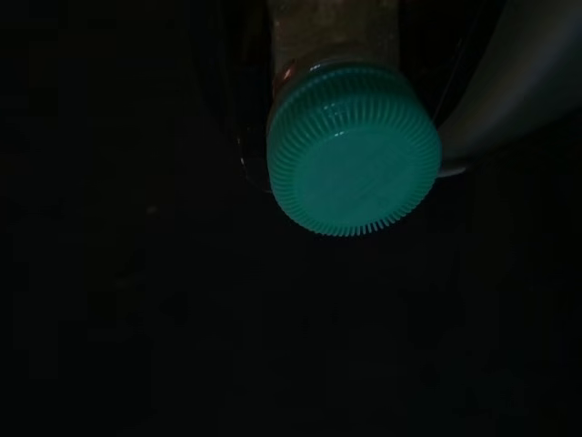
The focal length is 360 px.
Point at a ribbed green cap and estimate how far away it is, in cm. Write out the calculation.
Location: (355, 145)
Edge pixels: (267, 150), (440, 150)
Size in the image = 440 - 267 = 173 px
Actual size ≈ 3.4 cm
Depth = focal length × actual size / size in the image = 360 × 3.4 / 173 = 7.1 cm
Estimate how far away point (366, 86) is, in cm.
6.2
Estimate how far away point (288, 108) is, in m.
0.066
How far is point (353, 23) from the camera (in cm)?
6.8
